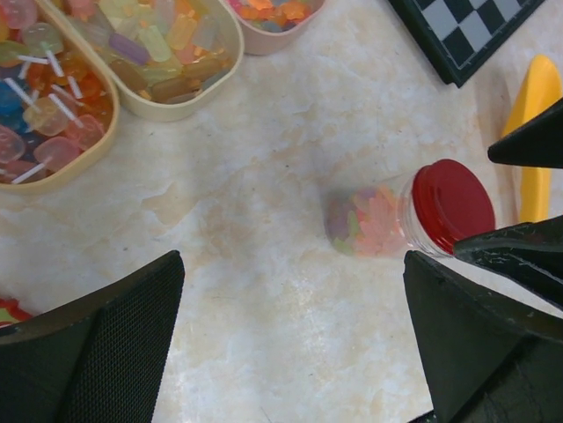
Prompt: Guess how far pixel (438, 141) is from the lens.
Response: about 404 mm

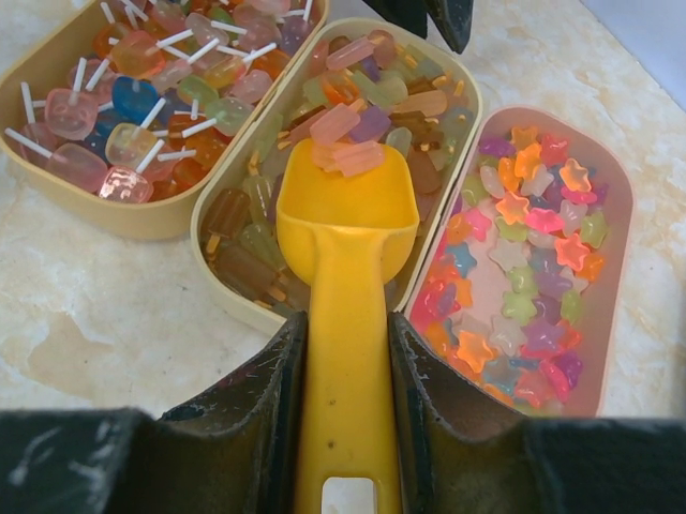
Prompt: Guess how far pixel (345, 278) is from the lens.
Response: about 146 mm

